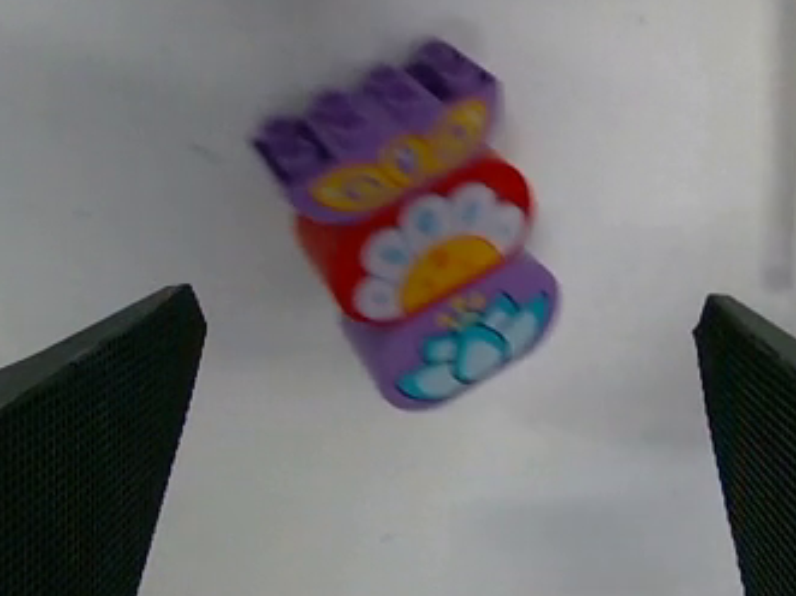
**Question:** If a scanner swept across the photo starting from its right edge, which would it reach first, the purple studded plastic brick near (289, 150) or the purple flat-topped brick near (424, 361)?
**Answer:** the purple flat-topped brick

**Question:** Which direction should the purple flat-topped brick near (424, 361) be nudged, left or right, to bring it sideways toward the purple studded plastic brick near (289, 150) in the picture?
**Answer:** left

